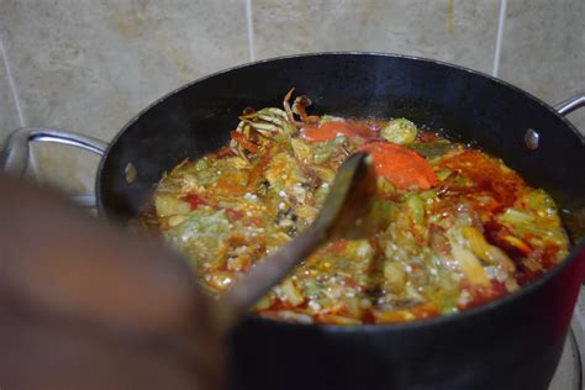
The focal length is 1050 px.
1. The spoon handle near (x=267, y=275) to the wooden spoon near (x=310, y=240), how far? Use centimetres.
4 centimetres
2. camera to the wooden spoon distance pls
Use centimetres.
62 centimetres
